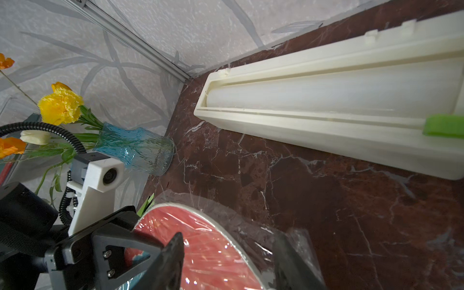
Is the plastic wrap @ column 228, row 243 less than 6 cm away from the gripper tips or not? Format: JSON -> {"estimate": true}
